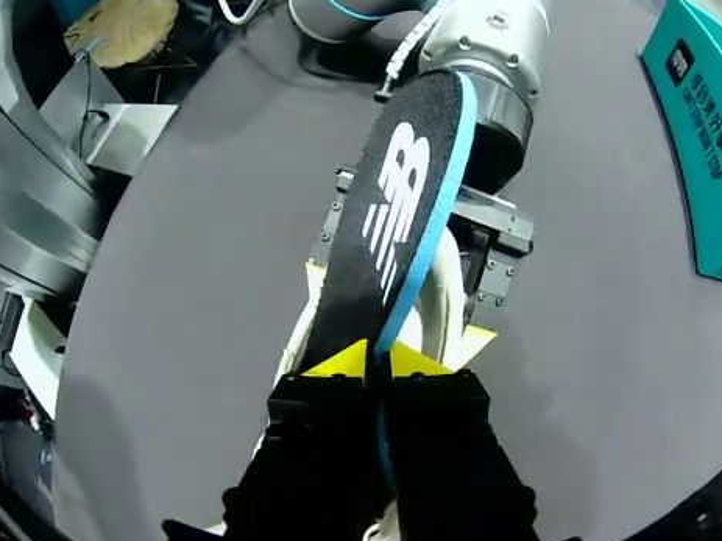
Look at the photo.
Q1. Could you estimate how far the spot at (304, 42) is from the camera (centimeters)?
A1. 34.4 cm

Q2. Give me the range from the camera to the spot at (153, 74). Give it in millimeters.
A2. 1362 mm

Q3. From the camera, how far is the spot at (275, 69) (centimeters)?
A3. 33.3 cm

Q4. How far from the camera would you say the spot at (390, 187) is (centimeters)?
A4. 12.0 cm

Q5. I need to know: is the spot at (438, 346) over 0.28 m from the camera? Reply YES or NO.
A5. NO

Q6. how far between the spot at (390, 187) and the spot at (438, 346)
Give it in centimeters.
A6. 7.3 cm

